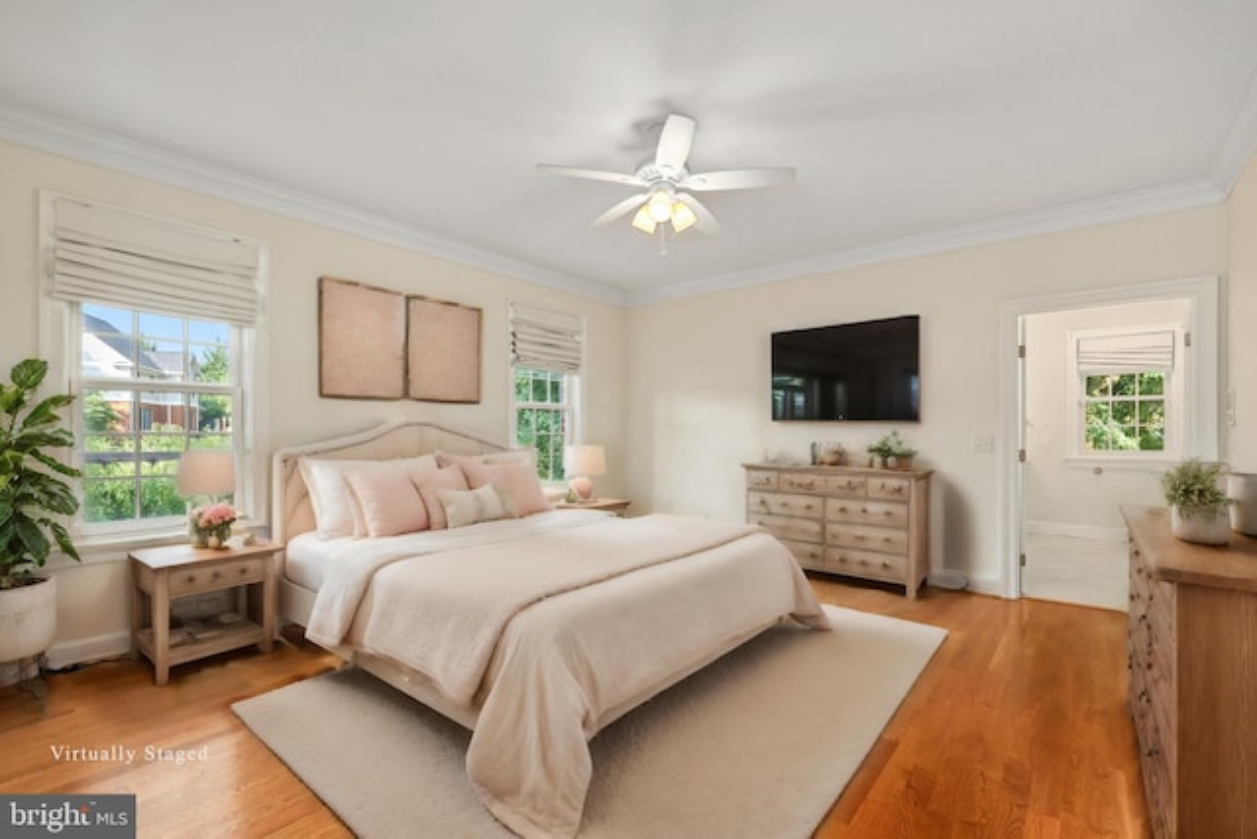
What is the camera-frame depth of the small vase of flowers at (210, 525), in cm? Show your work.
Edge pixels: (189, 517), (237, 517)
Physical size parallel to the image plane ≈ 25.3 cm
Apparent size = 237 - 189 = 48 px
Focal length ≈ 590 px
Depth = focal length · physical size / apparent size = 590 · 25.3 / 48 = 311.0 cm
